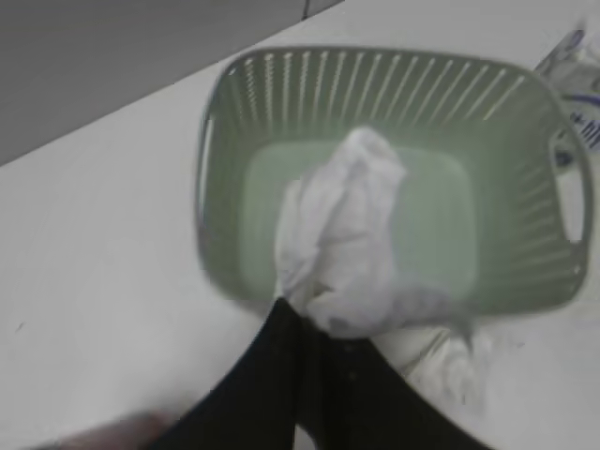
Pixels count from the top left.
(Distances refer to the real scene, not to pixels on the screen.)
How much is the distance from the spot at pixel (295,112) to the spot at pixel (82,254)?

6.9 in

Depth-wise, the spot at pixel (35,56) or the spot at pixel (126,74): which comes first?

The spot at pixel (35,56)

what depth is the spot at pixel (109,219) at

12.3 in

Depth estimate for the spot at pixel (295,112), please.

13.2 in

